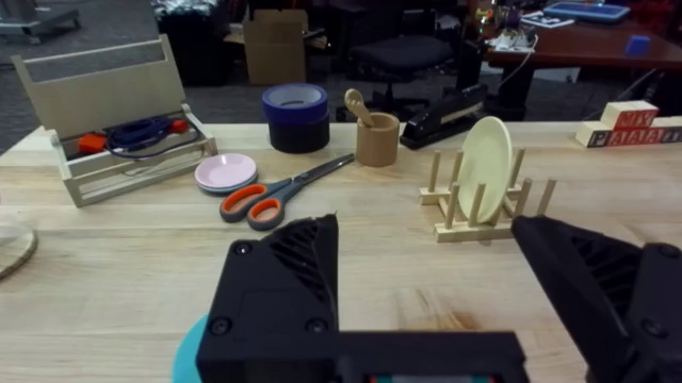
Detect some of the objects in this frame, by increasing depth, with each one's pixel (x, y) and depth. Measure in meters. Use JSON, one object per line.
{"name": "cream plate", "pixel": [487, 148], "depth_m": 0.412}
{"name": "wooden dish rack", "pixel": [457, 226], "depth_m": 0.423}
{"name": "orange-handled scissors", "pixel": [249, 201], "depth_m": 0.464}
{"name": "wooden spoon", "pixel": [353, 99], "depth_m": 0.495}
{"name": "wooden toolbox", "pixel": [71, 107], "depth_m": 0.516}
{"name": "pink bowl", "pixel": [228, 170], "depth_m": 0.522}
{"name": "wooden cup", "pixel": [376, 146], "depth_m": 0.528}
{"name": "blue tape roll", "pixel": [296, 103], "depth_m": 0.564}
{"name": "red wooden block", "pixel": [617, 137], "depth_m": 0.584}
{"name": "red wooden block", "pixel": [636, 136], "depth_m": 0.589}
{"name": "red wooden block", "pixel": [654, 135], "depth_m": 0.592}
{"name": "black stapler", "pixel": [458, 111], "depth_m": 0.618}
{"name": "cardboard box", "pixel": [273, 39], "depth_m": 2.863}

